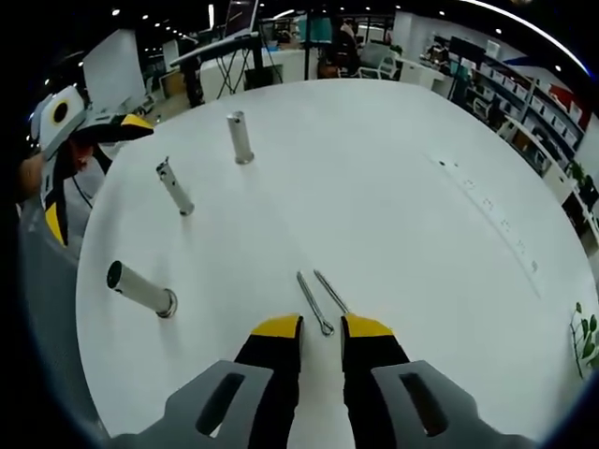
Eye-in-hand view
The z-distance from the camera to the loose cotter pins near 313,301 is 14 centimetres.
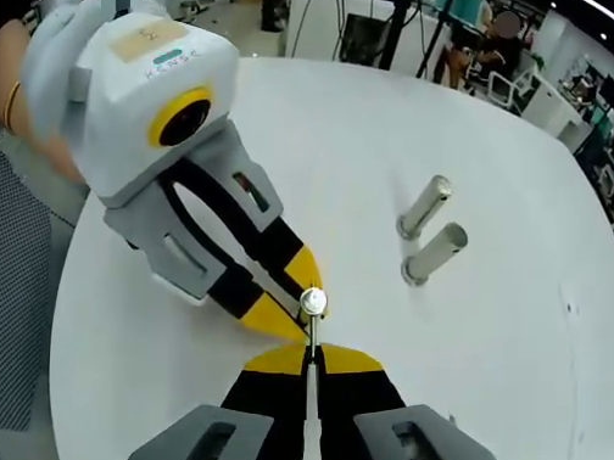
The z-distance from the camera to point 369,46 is 171 centimetres.
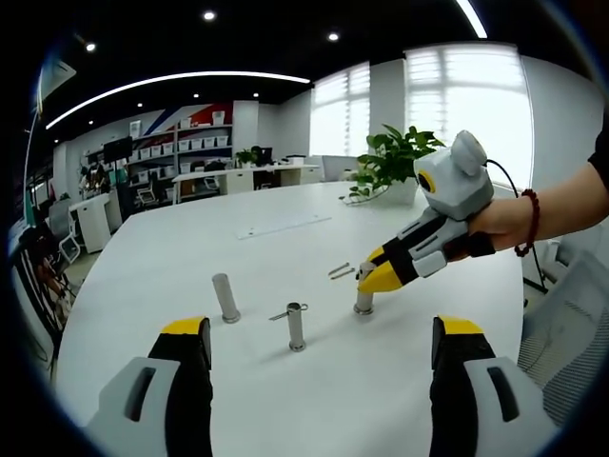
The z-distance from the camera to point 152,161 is 350 centimetres.
